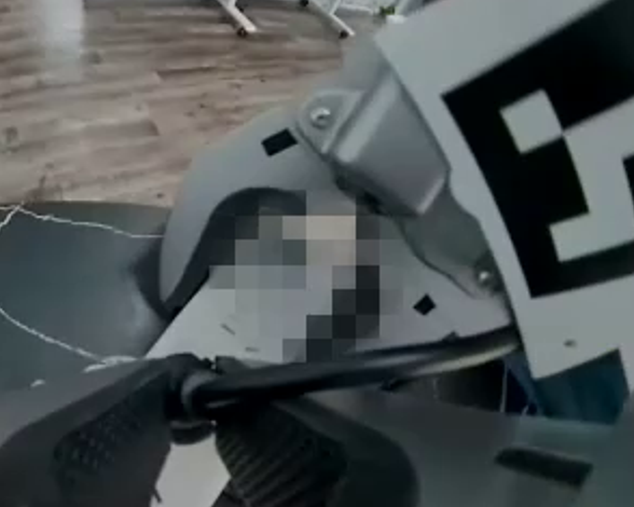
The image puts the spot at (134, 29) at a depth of 119.8 centimeters.
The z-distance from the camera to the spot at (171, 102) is 113.5 centimeters.
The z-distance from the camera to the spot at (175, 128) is 109.6 centimeters.
